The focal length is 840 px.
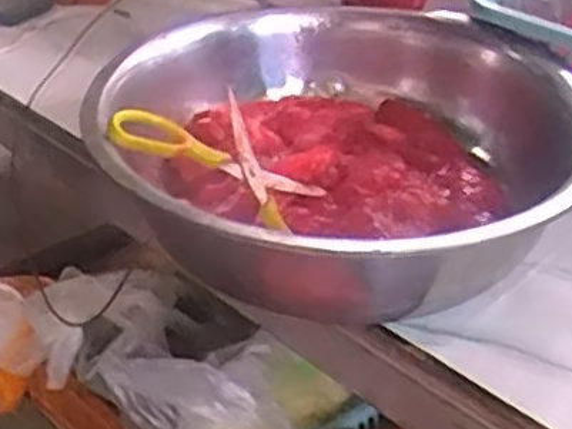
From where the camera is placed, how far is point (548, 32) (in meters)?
0.673

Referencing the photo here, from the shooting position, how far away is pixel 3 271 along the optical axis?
4.723 ft

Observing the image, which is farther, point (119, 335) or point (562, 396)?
point (119, 335)

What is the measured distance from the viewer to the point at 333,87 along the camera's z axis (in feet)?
2.445

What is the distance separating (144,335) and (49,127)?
43.1cm

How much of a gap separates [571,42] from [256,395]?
51.1 centimetres

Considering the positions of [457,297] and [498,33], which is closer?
[457,297]

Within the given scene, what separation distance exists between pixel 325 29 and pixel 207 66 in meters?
0.130

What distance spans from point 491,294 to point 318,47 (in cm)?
27.6

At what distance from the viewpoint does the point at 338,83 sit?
2.432ft

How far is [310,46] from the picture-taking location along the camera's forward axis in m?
0.742

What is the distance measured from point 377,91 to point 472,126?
0.080 m

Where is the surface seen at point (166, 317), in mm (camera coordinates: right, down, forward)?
(-165, 140, 1166)

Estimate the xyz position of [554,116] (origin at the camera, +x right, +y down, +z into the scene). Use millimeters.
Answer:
(199, -74, 640)

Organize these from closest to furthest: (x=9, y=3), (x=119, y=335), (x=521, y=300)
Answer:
(x=521, y=300)
(x=9, y=3)
(x=119, y=335)

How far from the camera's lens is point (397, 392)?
0.560 m

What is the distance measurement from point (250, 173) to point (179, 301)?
0.657 m

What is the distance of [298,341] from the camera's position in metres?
0.612

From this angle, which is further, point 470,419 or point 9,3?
point 9,3

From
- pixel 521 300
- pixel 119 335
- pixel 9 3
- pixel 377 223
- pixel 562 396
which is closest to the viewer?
pixel 562 396

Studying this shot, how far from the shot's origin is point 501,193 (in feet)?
2.092

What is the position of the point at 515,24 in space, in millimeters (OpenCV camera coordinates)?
(188, -156, 696)

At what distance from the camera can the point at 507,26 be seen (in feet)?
2.310
